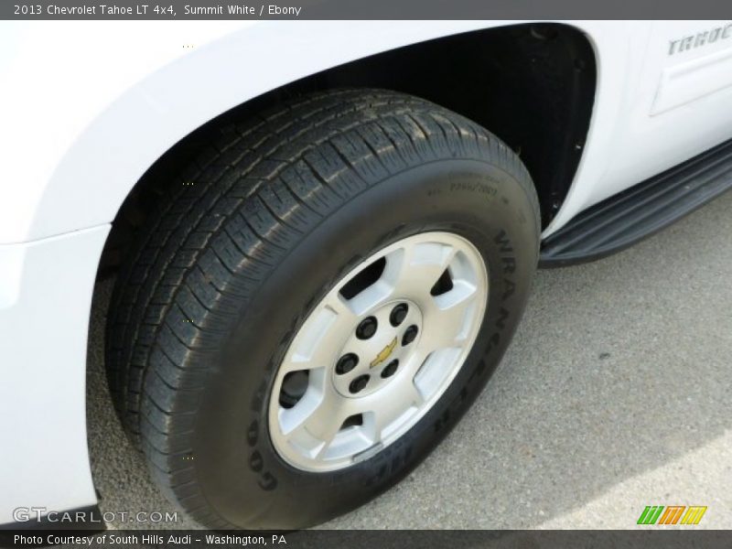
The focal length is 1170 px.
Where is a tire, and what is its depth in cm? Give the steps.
Pixel: (275, 281)
Edges: (151, 468), (455, 116)
Size in the image = sqrt((455 - 151)^2 + (468 - 116)^2) = 465 px
True size ≈ 70.8 cm
Distance from the camera = focal length * true size / size in the image = 1170 * 70.8 / 465 = 178.1 cm
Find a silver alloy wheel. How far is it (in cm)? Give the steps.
Pixel: (378, 351)
Edges: (285, 459), (469, 243)
Size in the image = sqrt((469 - 285)^2 + (459 - 243)^2) = 284 px
True size ≈ 48.1 cm
Distance from the camera = focal length * true size / size in the image = 1170 * 48.1 / 284 = 198.2 cm
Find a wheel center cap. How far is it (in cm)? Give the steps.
Pixel: (379, 349)
Edges: (343, 395), (414, 303)
Size in the image = sqrt((414 - 343)^2 + (395 - 303)^2) = 116 px
True size ≈ 19.8 cm
Distance from the camera = focal length * true size / size in the image = 1170 * 19.8 / 116 = 199.7 cm
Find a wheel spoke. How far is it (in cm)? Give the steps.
Pixel: (320, 337)
Edges: (285, 372), (348, 305)
Size in the image = sqrt((348 - 285)^2 + (372 - 305)^2) = 92 px
True size ≈ 14.5 cm
Distance from the camera = focal length * true size / size in the image = 1170 * 14.5 / 92 = 184.4 cm
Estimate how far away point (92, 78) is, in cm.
148.5
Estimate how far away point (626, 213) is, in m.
2.392
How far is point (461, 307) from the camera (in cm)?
204.0
